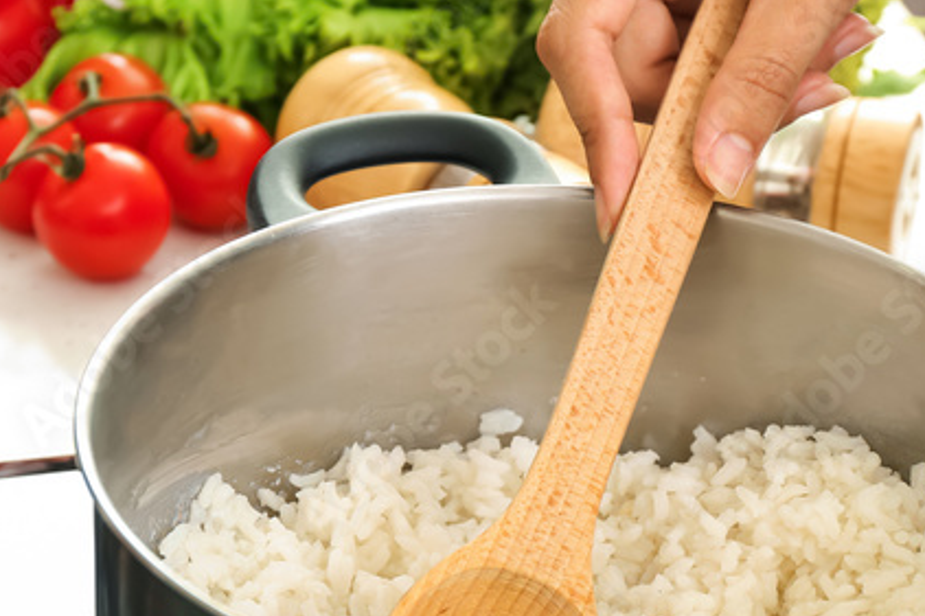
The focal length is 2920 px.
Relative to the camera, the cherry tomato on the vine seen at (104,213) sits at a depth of 34 inches.
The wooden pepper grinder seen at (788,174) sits 34 inches from the camera.
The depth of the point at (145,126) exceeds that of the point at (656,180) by 9 inches.
